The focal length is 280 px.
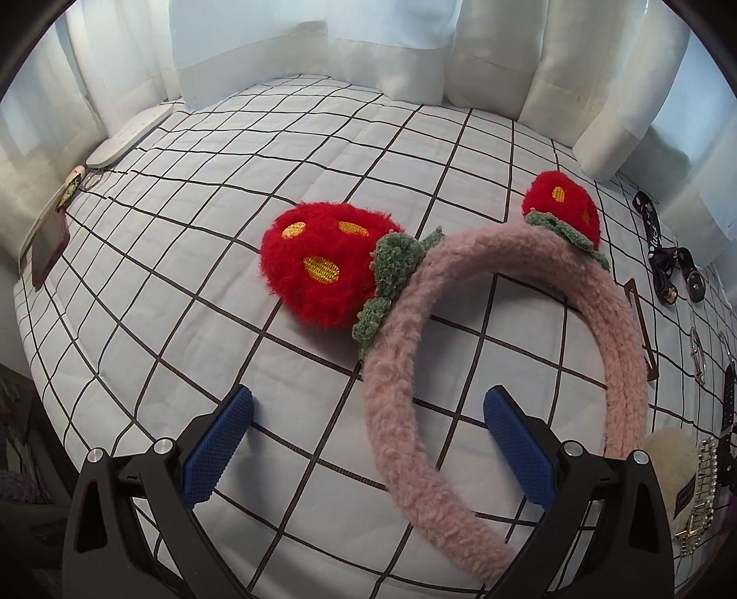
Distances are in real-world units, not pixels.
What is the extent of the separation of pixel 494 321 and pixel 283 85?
351mm

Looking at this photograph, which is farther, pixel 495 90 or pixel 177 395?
pixel 495 90

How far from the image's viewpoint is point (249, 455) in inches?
3.88

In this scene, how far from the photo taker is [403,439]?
0.267ft

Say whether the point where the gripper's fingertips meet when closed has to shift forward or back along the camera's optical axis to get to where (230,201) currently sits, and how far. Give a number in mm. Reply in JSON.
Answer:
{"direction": "forward", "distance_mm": 30}

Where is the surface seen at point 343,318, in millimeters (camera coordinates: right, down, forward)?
(-9, 3, 99)

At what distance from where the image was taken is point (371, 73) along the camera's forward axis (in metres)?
0.223

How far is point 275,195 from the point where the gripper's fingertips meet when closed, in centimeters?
12.5

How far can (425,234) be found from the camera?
0.149m

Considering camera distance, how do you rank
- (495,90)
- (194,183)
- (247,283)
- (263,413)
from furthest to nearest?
(495,90) > (194,183) > (247,283) > (263,413)

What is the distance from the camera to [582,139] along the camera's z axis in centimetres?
18.6

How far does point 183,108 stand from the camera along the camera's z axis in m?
0.243

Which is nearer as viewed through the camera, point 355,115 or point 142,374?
point 142,374

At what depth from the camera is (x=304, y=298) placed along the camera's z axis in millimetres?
102

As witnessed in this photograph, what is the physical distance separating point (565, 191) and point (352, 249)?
129 mm

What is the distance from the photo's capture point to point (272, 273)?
108mm

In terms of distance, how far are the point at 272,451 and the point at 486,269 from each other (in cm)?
11.9

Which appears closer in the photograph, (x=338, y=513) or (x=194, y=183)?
(x=338, y=513)

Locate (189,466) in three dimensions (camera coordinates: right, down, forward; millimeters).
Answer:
(-52, 45, 59)

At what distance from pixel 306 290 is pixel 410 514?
87 mm

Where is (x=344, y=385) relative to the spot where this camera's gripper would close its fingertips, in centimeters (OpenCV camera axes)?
(-1.0, -0.3, -1.7)

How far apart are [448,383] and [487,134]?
0.219 m

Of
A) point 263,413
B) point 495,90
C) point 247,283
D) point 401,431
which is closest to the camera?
point 401,431

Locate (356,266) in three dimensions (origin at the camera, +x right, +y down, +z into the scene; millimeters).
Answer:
(-5, -15, 98)

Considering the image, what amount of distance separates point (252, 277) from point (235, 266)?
0.044 feet

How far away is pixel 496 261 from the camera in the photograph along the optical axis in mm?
115

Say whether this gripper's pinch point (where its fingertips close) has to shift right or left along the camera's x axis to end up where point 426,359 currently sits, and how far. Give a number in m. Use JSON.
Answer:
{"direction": "right", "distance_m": 0.025}
